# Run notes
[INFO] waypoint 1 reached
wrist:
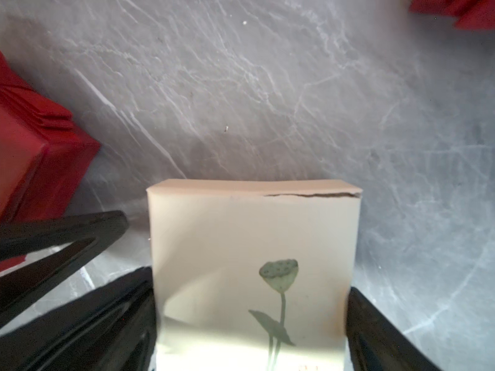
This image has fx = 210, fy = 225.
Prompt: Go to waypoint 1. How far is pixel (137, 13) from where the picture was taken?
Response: approx. 115 mm

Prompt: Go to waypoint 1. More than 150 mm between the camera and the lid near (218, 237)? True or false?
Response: false

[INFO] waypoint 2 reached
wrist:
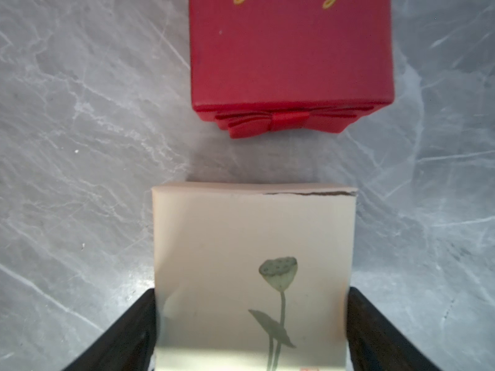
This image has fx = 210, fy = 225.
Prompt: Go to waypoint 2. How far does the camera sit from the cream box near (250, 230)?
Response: approx. 87 mm

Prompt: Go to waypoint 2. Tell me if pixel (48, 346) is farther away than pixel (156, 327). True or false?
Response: true

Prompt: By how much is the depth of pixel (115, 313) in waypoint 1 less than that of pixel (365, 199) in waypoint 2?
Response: 49 mm

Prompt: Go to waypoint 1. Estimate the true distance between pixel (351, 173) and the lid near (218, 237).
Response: approx. 81 mm

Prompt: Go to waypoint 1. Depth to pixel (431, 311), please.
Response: approx. 123 mm

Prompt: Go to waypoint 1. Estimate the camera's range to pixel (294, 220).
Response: approx. 85 mm

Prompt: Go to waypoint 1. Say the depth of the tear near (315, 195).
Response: approx. 84 mm

